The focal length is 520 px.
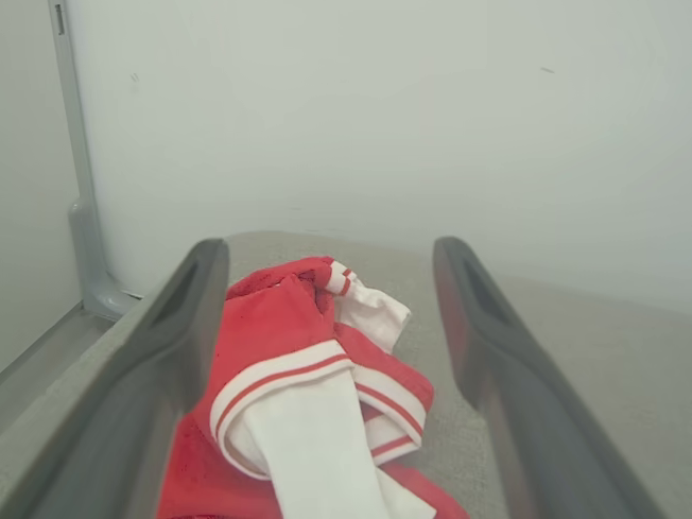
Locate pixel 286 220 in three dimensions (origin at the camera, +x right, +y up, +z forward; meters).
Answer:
(-0.086, 0.056, 0.734)

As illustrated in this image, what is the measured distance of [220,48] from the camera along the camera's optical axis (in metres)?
0.64

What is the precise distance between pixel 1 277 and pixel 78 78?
30.0cm

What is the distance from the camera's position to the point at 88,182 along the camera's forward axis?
0.81 metres

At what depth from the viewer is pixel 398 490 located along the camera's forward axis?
25.3 cm

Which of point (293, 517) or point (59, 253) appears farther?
point (59, 253)

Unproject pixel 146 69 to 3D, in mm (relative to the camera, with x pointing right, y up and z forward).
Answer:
(-273, 260, 690)

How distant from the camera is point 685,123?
1.707 ft

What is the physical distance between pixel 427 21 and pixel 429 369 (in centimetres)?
38.5

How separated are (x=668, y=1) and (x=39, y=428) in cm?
63.0

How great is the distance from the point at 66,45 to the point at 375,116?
45.1 centimetres

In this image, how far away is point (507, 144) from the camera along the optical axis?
0.59 metres

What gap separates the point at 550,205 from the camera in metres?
0.61

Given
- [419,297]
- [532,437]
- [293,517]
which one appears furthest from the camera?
[419,297]

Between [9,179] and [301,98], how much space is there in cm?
39.8

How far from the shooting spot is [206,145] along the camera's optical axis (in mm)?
718

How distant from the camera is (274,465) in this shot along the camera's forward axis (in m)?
0.23

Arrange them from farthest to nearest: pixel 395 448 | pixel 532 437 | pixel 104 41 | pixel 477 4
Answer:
1. pixel 104 41
2. pixel 477 4
3. pixel 395 448
4. pixel 532 437

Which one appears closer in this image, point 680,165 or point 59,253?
point 680,165

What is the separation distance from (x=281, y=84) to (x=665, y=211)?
473mm

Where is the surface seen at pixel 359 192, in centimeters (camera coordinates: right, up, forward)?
(1.6, 8.8, 67.7)

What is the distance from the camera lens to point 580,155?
568 mm

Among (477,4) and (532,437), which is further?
(477,4)
